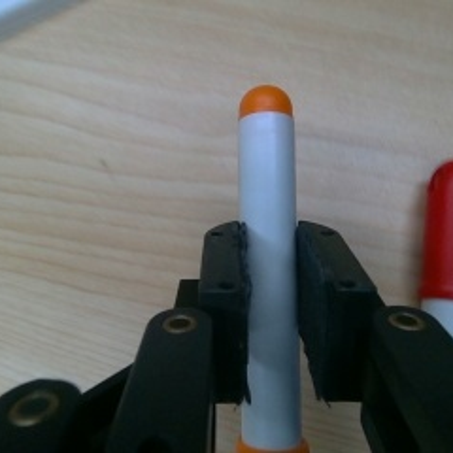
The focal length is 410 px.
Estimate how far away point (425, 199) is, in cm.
14.6
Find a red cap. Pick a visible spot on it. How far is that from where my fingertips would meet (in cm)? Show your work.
Where the fingertips would meet: at (267, 250), depth ≈ 11.2 cm
Red cap: at (452, 246), depth ≈ 12.7 cm
Forward = object depth - fingertip depth = 12.7 - 11.2 = 1.5 cm
Right of the fingertips ≈ 5.9 cm
Down from the fingertips ≈ 0.0 cm
Straight-line distance = √(forward² + right² + down²) = √(1.5² + 5.9² + 0.0²) = 6.1 cm
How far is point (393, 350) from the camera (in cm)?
6.3
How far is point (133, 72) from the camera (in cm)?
16.6
